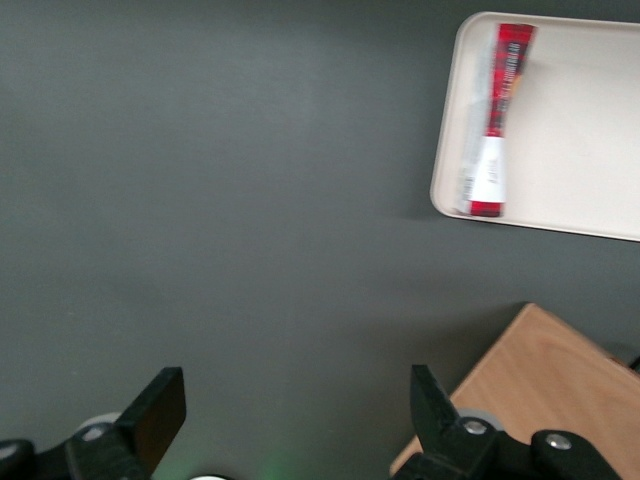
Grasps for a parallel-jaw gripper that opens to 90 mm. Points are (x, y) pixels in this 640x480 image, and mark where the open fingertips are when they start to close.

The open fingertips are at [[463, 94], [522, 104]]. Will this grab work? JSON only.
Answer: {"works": true}

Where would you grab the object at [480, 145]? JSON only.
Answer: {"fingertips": [[464, 130], [509, 132]]}

